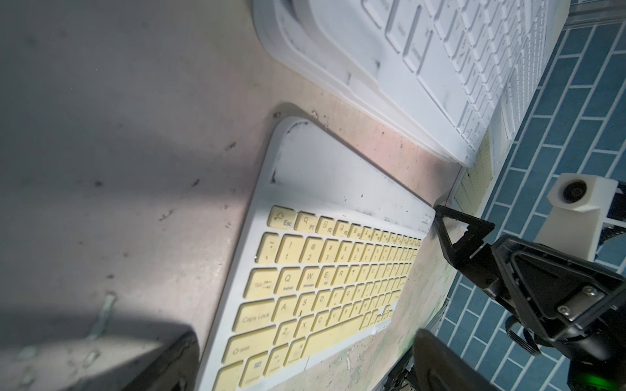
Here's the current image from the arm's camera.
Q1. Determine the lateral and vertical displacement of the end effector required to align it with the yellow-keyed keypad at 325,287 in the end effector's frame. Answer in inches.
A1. 0.5 in to the right; 0.8 in down

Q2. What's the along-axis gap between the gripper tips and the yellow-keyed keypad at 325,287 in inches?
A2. 1.8 in

